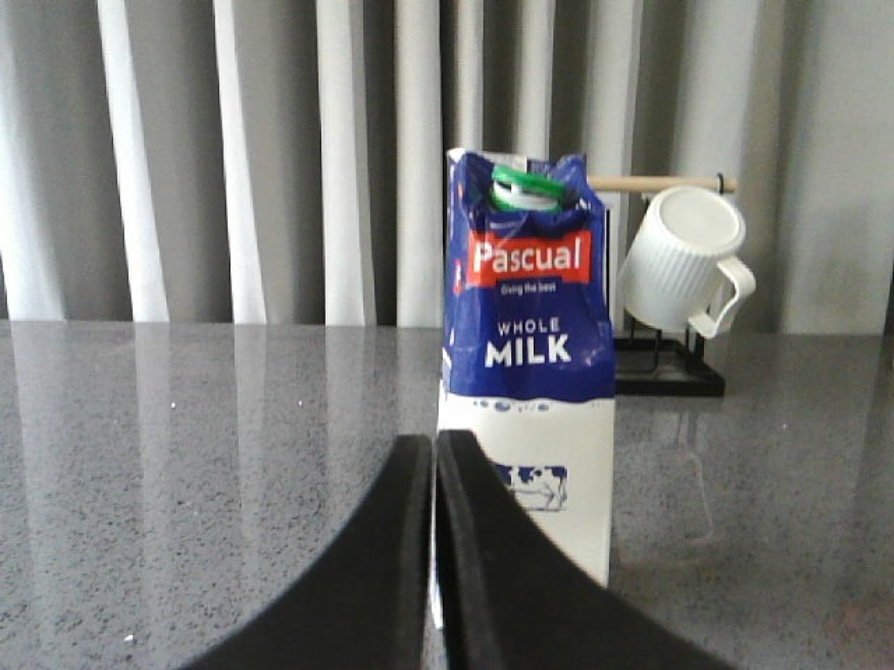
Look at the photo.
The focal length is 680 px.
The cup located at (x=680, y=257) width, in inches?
3.9 inches.

